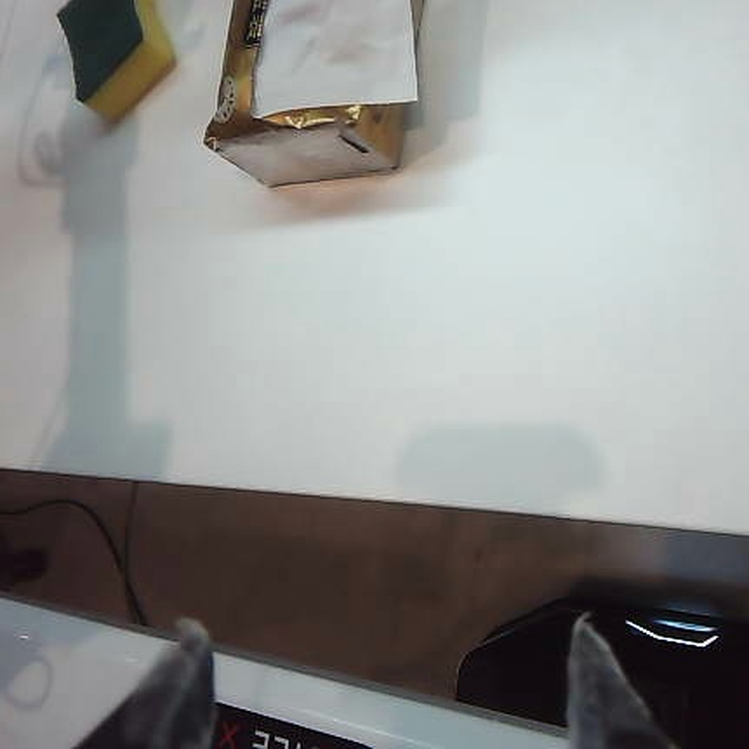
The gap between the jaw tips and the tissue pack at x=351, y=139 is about 33.8 cm.
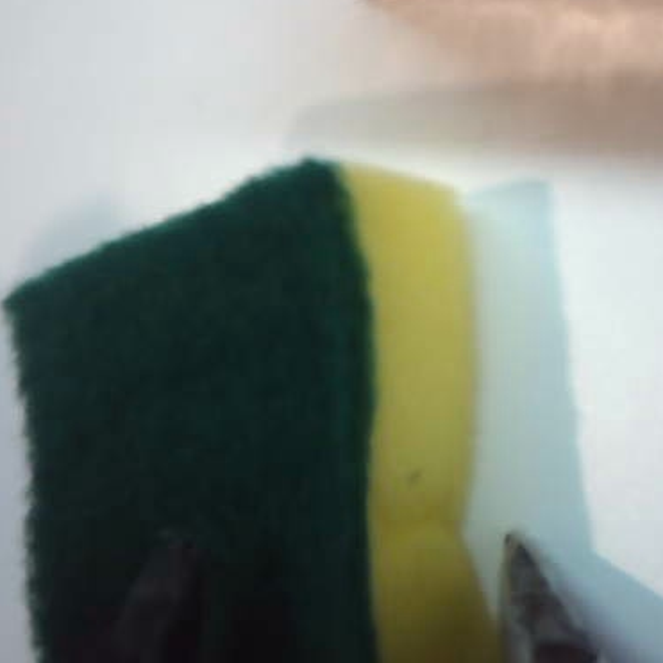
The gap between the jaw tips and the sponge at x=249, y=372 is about 2.4 cm.
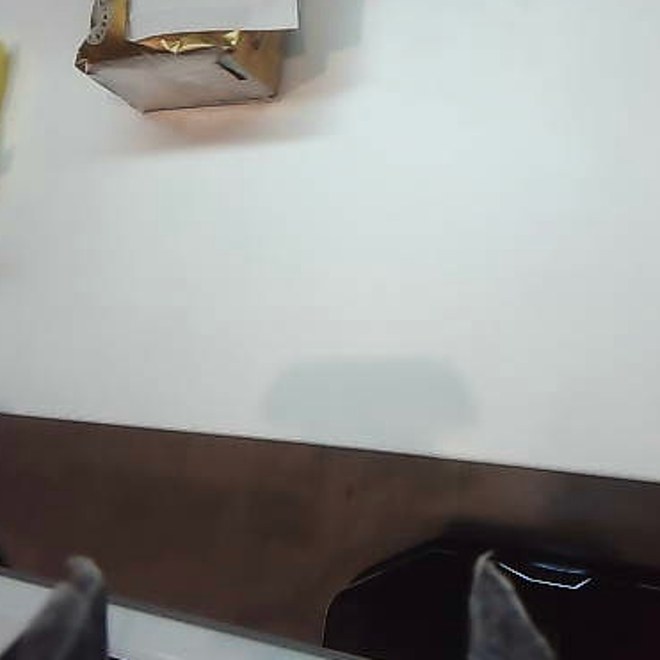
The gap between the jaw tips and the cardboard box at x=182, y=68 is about 35.3 cm.
